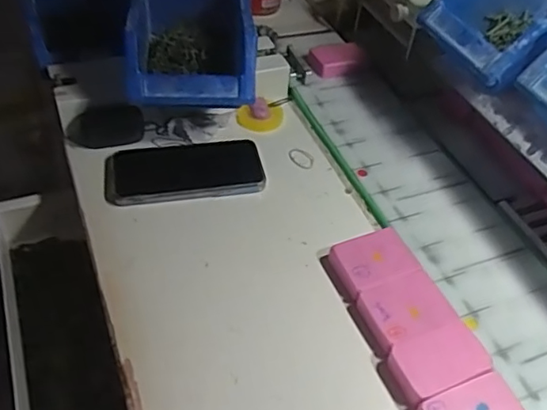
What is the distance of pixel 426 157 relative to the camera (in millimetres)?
621

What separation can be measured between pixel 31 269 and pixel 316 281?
1.034 feet

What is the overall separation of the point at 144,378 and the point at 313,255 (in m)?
0.18

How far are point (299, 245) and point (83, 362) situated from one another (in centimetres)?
22.8

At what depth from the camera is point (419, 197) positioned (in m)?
0.57

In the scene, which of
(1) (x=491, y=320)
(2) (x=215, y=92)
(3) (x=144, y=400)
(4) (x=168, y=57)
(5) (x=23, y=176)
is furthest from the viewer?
(5) (x=23, y=176)

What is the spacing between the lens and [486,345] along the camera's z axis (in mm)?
460

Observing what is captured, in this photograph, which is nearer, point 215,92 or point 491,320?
point 491,320

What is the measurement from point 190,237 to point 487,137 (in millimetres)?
380

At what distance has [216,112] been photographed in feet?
2.11

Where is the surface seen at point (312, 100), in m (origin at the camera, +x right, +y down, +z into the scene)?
(0.046, -0.123, 0.675)

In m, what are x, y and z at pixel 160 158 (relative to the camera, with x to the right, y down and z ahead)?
(-0.115, -0.047, 0.589)

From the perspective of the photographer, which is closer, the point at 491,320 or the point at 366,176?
the point at 491,320

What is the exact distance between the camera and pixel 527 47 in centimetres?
48.5

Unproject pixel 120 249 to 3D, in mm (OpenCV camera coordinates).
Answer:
(-133, 39, 507)

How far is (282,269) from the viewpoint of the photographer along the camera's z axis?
510 mm

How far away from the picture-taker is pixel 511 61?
0.49 metres

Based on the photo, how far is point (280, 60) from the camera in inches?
25.84

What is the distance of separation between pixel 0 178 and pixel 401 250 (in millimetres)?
600

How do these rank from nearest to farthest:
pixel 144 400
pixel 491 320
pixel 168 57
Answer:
pixel 144 400
pixel 491 320
pixel 168 57

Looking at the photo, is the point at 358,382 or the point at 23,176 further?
the point at 23,176

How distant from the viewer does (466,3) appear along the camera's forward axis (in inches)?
21.90

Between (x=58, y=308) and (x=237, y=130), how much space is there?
258 millimetres
